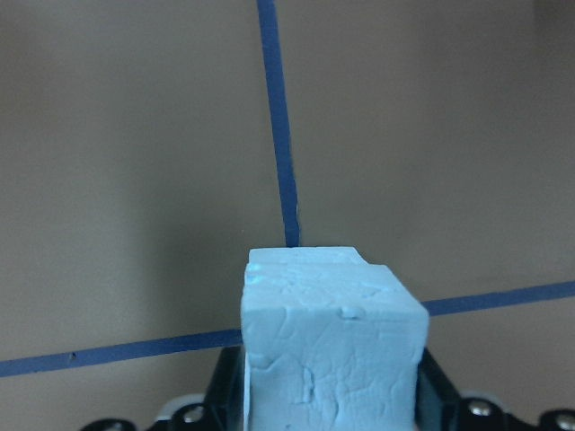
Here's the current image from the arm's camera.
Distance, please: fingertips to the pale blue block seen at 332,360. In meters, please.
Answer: It measures 0.019 meters.
